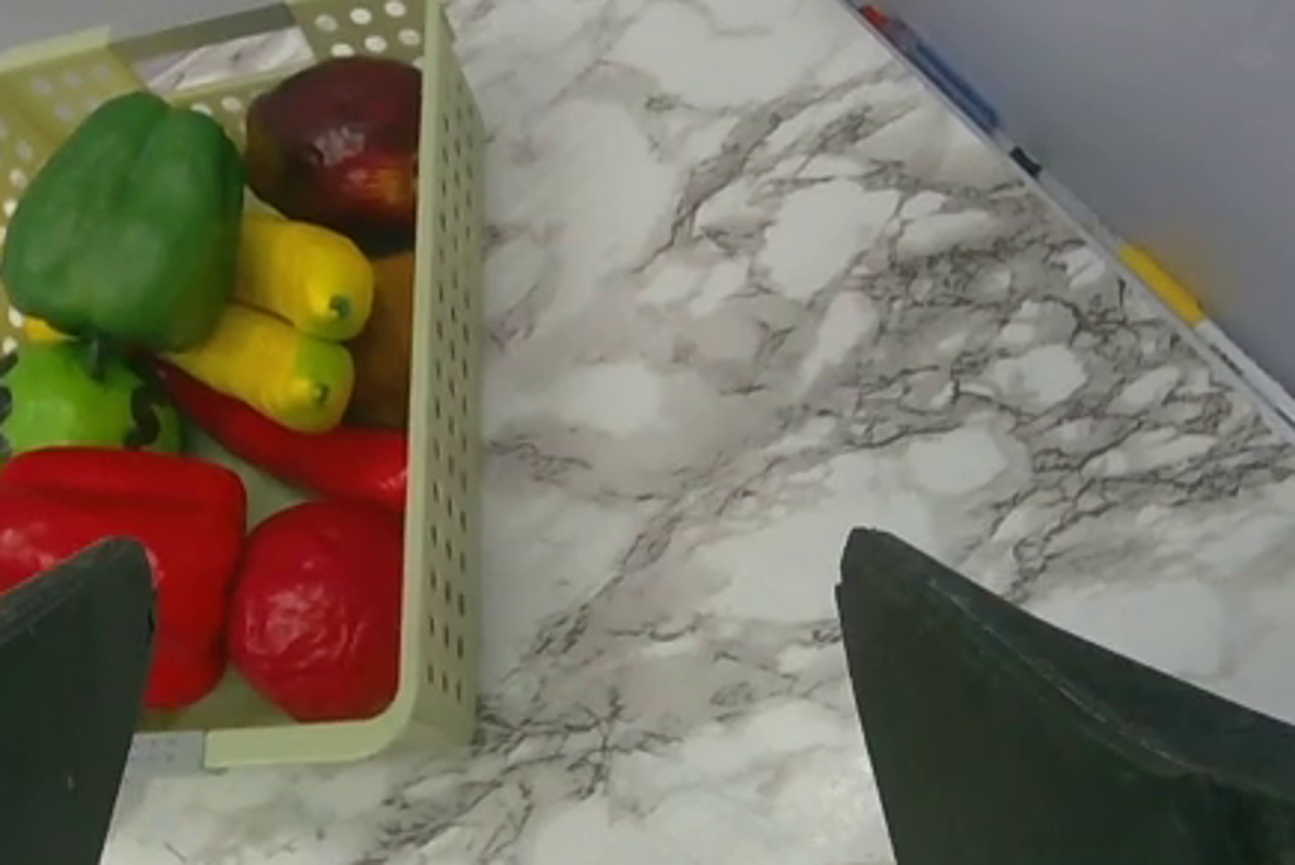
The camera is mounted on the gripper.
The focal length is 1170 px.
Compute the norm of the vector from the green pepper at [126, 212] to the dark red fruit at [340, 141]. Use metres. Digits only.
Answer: 0.087
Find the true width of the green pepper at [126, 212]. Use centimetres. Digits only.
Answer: 7.3
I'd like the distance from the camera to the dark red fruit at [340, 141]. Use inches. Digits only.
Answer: 17.2
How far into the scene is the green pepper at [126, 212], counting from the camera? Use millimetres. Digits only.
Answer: 388
